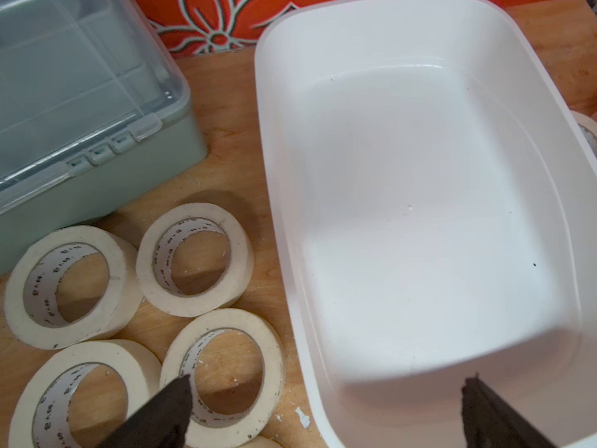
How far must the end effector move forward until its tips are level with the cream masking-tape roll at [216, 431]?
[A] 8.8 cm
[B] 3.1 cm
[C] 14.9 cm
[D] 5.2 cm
A

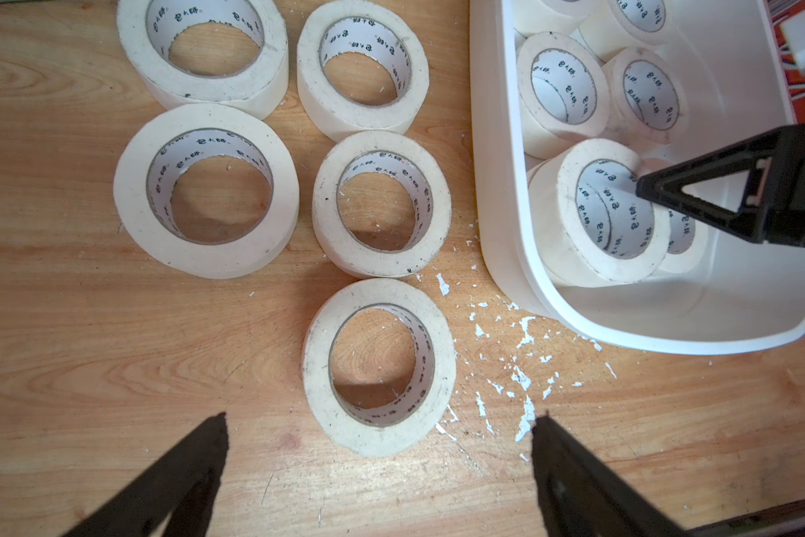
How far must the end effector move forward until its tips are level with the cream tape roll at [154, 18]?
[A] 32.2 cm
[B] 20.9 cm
B

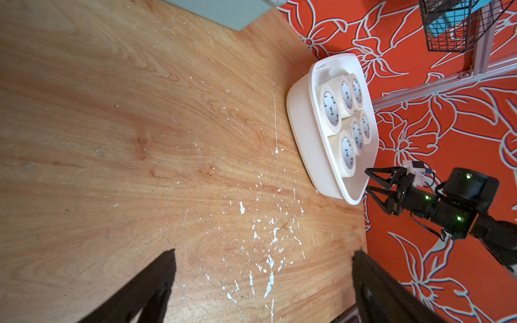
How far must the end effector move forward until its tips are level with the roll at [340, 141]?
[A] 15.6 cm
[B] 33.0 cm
B

